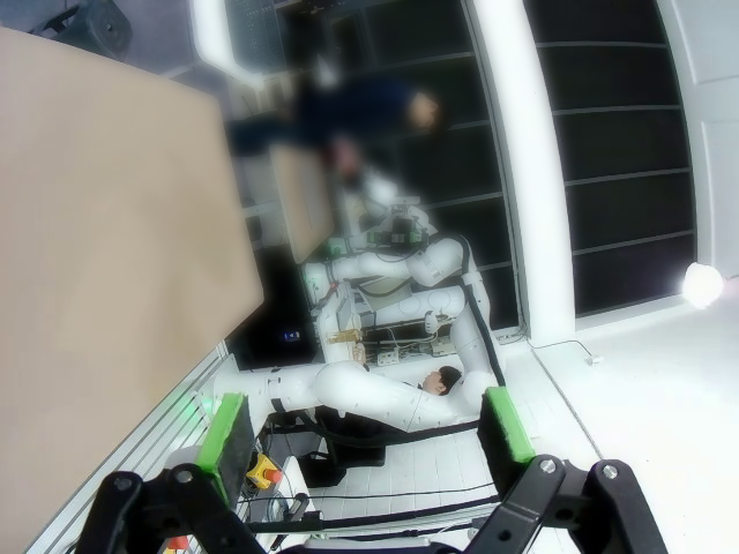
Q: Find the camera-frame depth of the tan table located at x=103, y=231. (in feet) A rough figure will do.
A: I'd estimate 2 ft.
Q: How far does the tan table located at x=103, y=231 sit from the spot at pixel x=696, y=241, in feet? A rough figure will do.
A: Approximately 20 ft.
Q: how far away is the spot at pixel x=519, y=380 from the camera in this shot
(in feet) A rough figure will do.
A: About 13 ft from the camera.
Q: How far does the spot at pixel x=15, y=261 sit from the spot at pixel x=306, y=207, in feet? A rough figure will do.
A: The distance is about 6 ft.
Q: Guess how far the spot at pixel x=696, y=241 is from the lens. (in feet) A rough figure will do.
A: Maybe 14 ft.
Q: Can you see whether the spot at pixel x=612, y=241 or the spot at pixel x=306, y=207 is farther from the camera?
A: Looks like the spot at pixel x=612, y=241.
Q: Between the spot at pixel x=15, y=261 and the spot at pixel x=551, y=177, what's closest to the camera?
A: The spot at pixel x=15, y=261 is nearer.
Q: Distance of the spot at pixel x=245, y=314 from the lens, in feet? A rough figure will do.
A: Roughly 3 ft.
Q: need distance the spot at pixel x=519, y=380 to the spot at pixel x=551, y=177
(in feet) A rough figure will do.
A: Around 7 ft, point to point.
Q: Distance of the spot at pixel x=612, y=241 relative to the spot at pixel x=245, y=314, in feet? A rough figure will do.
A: That's roughly 15 ft.
